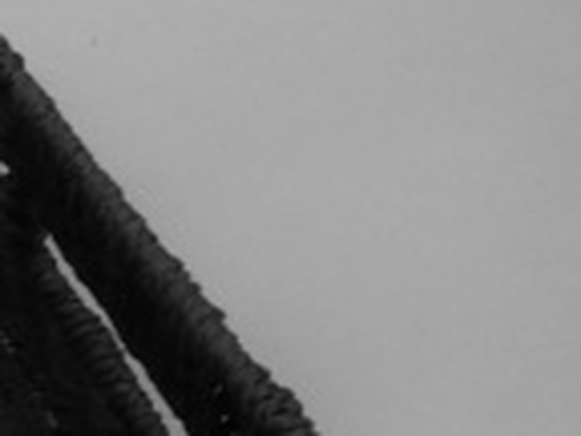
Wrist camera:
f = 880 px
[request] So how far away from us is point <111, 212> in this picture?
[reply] 15.1 centimeters
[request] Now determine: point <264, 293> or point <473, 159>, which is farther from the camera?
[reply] point <473, 159>
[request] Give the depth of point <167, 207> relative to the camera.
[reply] 31.0 centimeters
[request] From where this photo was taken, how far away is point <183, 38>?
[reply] 38.1 centimeters
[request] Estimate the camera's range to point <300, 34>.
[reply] 39.5 centimeters
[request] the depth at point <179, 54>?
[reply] 37.3 centimeters
